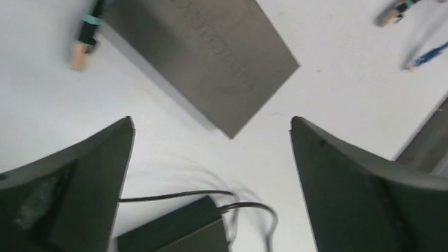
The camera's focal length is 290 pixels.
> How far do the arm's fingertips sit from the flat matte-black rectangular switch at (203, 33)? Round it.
The straight-line distance between the gripper tips and the flat matte-black rectangular switch at (203, 33) is 11 centimeters.
